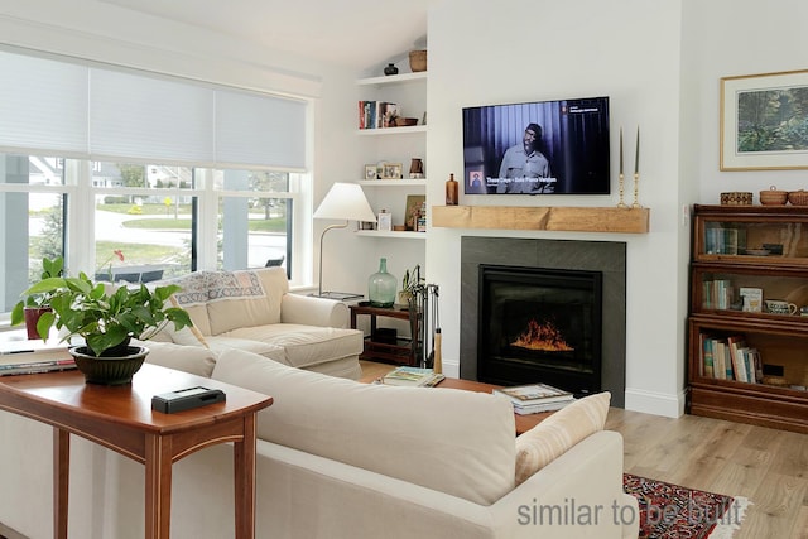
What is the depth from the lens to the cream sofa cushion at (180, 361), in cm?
248.0
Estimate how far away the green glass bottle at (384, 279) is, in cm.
599.6
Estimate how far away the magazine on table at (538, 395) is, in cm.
337.5
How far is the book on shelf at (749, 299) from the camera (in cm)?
456.6
